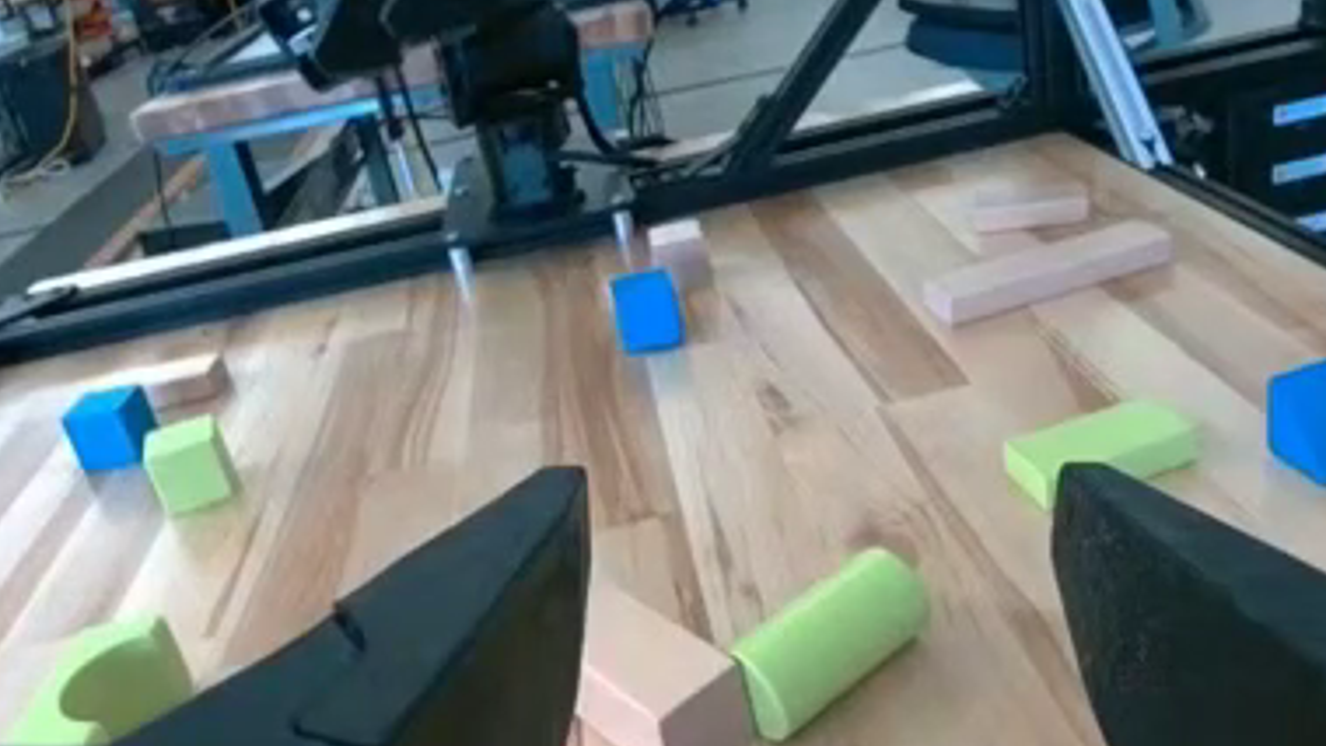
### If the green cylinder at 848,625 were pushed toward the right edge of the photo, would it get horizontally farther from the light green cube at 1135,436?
No

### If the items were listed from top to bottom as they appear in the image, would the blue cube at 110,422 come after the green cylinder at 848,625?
No

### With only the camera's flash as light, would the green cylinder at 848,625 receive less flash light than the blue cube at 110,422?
No

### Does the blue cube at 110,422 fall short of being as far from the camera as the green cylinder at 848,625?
No

